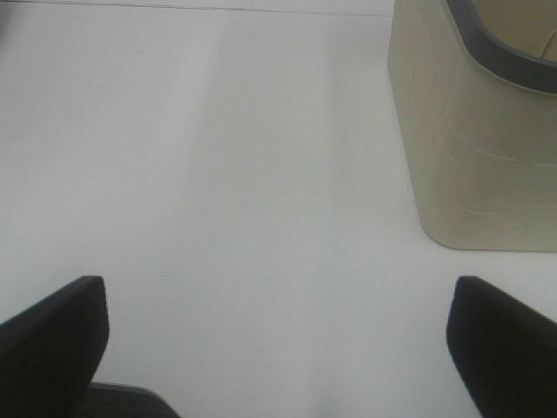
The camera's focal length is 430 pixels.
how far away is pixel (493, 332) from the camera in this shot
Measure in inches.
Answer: 4.0 in.
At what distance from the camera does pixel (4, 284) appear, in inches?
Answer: 15.5 in.
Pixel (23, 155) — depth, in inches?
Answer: 19.3 in.
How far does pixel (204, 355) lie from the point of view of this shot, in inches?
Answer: 13.8 in.
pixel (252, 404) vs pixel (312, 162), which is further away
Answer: Pixel (312, 162).
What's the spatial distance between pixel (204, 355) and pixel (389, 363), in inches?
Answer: 5.8 in.
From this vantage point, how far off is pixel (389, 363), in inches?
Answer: 13.6 in.
